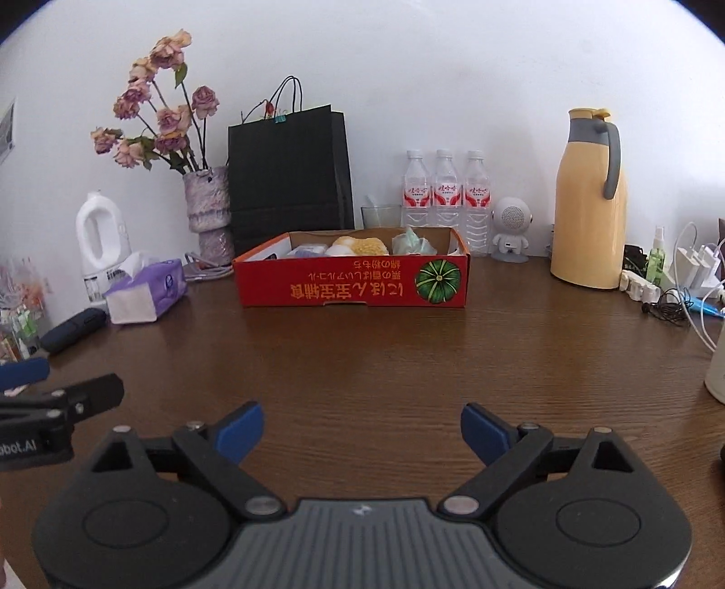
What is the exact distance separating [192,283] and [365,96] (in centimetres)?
54.5

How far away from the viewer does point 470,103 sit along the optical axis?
22.59 inches

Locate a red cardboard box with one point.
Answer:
(354, 283)

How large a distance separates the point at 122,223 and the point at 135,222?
44.2cm

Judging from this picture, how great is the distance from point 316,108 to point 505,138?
0.395 metres

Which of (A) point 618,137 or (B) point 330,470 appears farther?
(A) point 618,137

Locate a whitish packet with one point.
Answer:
[308, 250]

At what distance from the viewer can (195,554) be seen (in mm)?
39

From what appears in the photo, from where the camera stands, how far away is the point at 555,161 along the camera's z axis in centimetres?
58.4

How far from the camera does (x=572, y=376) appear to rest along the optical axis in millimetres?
272

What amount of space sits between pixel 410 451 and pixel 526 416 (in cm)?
9.7

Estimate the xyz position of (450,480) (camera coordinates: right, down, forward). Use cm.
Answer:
(5.3, 9.6, 18.9)

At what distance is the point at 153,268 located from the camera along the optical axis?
1.557 ft

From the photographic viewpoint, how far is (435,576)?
3.9cm

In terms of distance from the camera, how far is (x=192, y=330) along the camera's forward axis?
0.423 m

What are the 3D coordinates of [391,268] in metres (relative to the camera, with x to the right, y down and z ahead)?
(0.035, -0.073, 0.419)

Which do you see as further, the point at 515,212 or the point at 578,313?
the point at 515,212

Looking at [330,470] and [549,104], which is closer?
[330,470]

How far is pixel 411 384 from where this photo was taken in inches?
11.29
